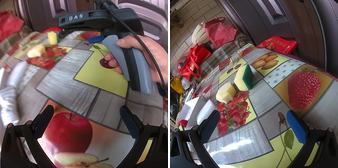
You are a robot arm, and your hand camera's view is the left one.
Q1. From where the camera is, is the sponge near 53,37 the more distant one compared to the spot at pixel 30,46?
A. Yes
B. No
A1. B. No

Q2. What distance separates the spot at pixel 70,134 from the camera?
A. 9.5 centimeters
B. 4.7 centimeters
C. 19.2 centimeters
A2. A. 9.5 centimeters

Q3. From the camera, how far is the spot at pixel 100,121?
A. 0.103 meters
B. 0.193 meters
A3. A. 0.103 meters

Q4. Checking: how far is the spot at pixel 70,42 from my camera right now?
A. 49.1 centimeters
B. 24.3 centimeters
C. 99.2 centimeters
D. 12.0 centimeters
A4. B. 24.3 centimeters

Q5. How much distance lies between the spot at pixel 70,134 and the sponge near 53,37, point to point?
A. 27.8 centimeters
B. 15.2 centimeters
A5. A. 27.8 centimeters

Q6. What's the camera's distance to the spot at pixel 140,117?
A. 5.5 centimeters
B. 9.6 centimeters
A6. B. 9.6 centimeters

